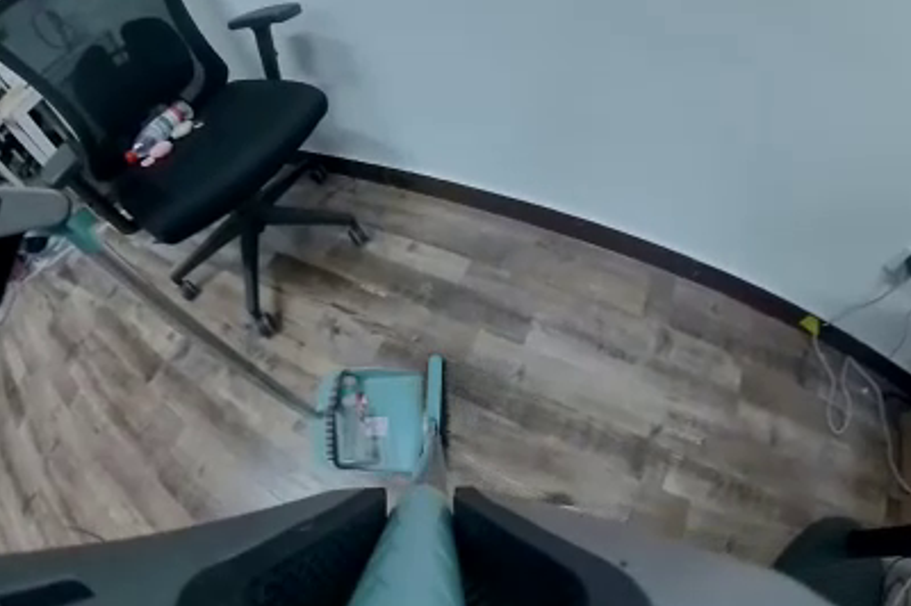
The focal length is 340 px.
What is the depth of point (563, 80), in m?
0.609
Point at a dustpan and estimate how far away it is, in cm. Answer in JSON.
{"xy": [376, 447], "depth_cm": 75.3}
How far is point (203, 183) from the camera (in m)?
0.614
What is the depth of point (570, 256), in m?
0.935
